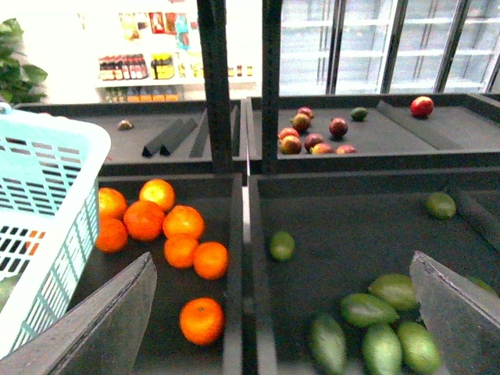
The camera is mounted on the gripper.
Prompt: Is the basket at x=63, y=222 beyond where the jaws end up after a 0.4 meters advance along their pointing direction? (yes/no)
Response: No

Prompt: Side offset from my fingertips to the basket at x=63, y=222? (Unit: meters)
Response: Left: 0.19 meters

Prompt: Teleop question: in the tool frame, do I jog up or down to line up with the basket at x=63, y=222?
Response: Down

